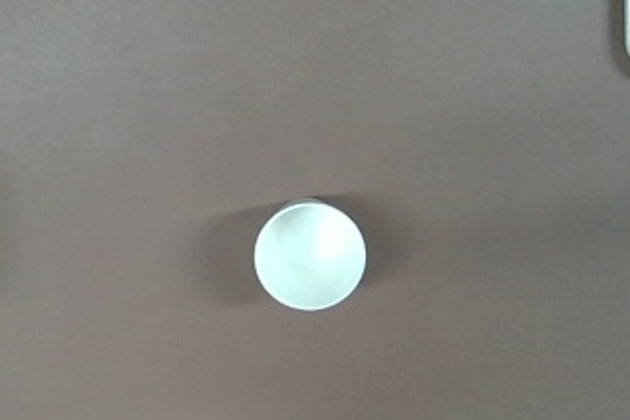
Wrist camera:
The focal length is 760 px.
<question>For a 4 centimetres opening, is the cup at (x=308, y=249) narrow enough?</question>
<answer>No</answer>
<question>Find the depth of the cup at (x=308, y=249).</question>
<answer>Roughly 55 centimetres</answer>
